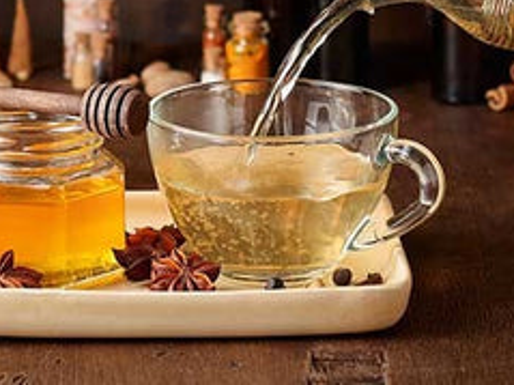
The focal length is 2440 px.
Looking at this photo, what's the depth of the white ceramic tray at column 149, row 304 (centimeters)? No need to be exact.
Answer: 99
How much does the glass teacup at column 284, row 175 measure along its longest side (centimeters)? No need to be exact.
Answer: 12
Which sits in front relative to the camera, the glass teacup at column 284, row 175 or the dark glass bottle at column 448, row 37?
Answer: glass teacup
